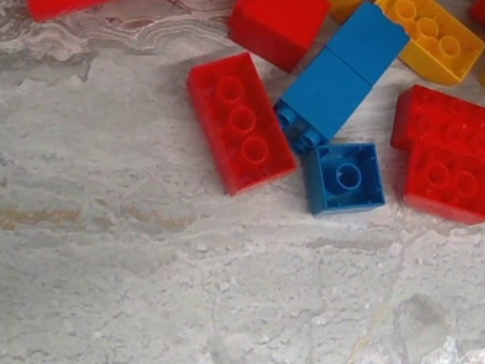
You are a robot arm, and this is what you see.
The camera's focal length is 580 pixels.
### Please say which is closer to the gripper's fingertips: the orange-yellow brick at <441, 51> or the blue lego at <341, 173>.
blue lego

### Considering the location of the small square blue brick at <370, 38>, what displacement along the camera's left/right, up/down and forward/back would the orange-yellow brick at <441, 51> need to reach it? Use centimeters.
left by 4.4 / up by 0.4 / back by 1.9

